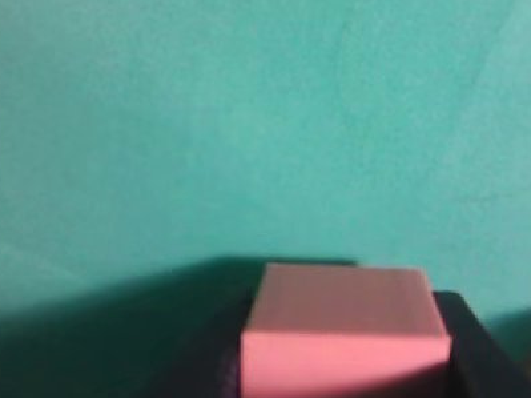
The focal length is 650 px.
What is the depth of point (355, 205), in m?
0.139
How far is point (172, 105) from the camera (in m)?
0.137
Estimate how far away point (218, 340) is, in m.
0.095
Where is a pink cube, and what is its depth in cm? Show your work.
Position in the image: (346, 345)
Edge pixels: (242, 376), (443, 376)
Size in pixels = 443 - 242 = 201 px
Actual size: about 2.8 cm
Depth = focal length * actual size / size in pixels = 650 * 2.8 / 201 = 9.1 cm
